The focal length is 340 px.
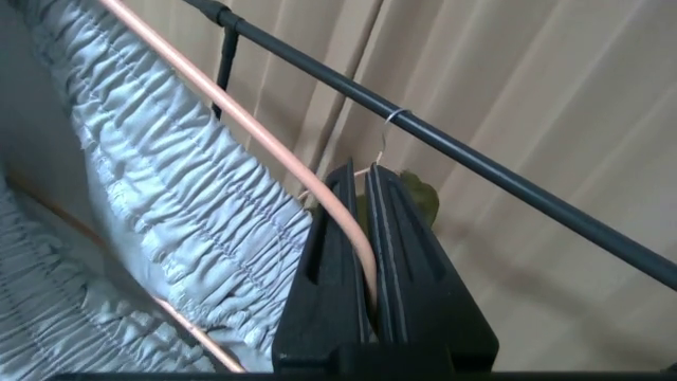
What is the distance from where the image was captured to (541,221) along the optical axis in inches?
23.13

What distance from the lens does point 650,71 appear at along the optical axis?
0.430 metres
